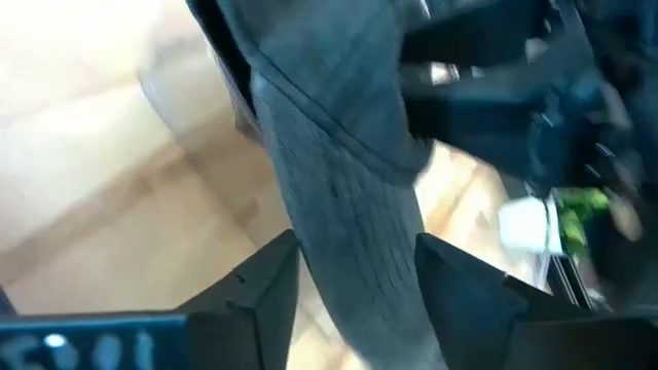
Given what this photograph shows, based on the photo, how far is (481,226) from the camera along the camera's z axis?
1.321ft

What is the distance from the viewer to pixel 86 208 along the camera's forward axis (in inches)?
6.32

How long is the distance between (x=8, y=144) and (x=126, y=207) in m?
0.054

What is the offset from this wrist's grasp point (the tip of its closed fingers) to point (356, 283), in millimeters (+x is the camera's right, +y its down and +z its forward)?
(-1, 15, 11)

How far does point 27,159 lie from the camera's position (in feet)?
0.492

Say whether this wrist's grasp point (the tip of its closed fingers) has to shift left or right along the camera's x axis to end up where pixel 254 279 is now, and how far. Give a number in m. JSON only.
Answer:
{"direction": "left", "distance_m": 0.027}

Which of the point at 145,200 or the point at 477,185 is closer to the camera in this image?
the point at 145,200

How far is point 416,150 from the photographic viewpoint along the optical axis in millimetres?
142

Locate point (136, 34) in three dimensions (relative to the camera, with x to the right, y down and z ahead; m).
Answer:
(-0.114, -0.090, 0.192)

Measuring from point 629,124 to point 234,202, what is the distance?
190 mm

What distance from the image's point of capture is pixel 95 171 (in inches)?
6.52

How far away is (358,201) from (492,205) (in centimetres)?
37.2

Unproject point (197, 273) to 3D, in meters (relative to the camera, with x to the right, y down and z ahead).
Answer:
(-0.076, 0.049, 0.188)

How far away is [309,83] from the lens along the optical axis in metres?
0.100

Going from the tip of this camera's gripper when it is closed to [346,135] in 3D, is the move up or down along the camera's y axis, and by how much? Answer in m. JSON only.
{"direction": "up", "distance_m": 0.037}

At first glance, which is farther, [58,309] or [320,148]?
[58,309]

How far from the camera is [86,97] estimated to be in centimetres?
16.9

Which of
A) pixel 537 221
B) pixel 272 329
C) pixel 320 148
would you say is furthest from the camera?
pixel 537 221

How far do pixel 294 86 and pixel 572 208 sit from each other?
0.376m

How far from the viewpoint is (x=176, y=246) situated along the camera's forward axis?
18.4 centimetres

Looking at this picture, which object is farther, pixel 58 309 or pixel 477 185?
pixel 477 185

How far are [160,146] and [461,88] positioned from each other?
16.0 centimetres

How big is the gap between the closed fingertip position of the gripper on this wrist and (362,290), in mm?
22

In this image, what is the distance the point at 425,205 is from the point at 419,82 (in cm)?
21.5

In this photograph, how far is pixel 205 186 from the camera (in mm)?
201

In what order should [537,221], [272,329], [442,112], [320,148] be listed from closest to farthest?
[272,329]
[320,148]
[442,112]
[537,221]

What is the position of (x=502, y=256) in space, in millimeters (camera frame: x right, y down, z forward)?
(216, 86, 420)
